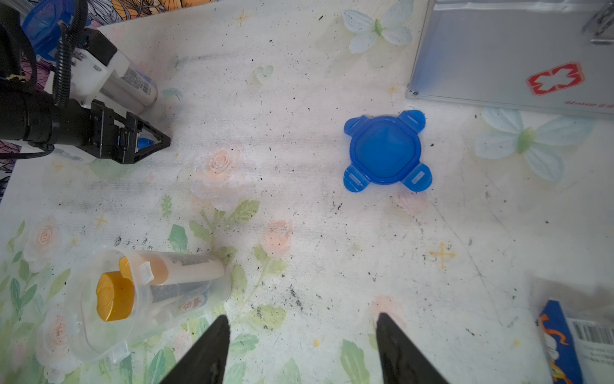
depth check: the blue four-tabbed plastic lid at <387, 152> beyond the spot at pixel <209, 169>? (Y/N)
N

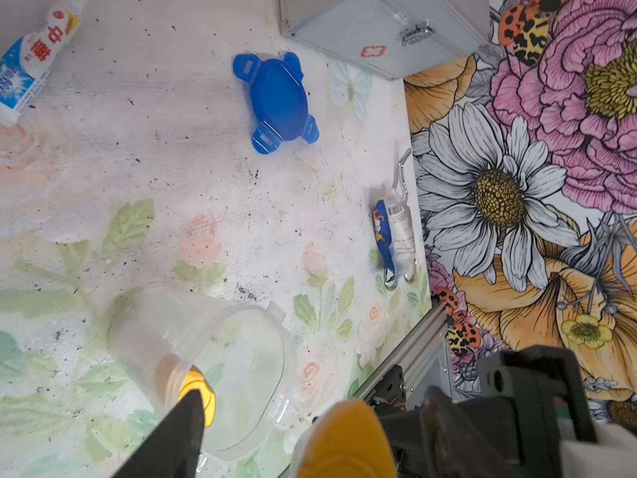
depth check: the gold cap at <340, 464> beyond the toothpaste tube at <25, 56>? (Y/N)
N

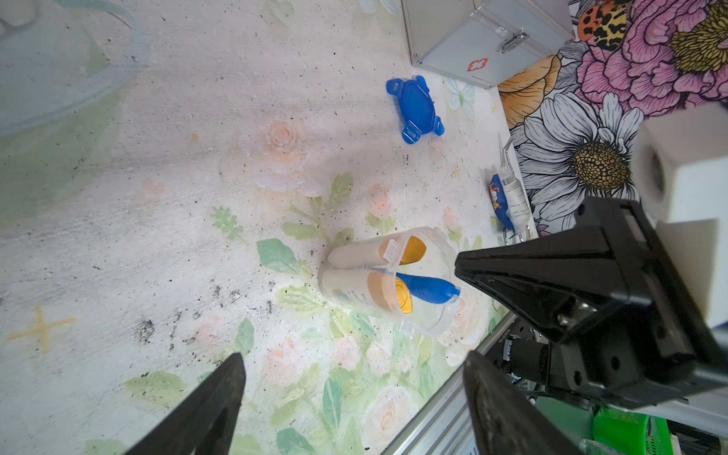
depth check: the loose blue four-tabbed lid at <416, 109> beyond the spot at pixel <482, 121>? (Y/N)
N

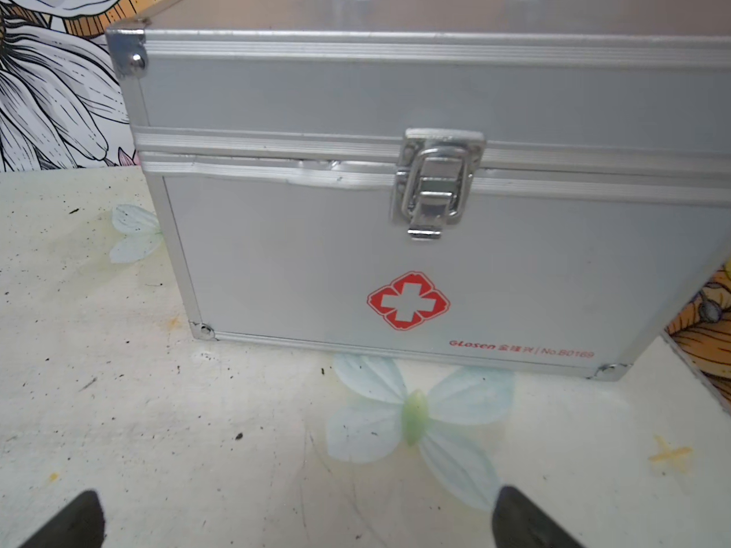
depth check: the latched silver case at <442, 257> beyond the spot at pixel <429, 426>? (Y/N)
N

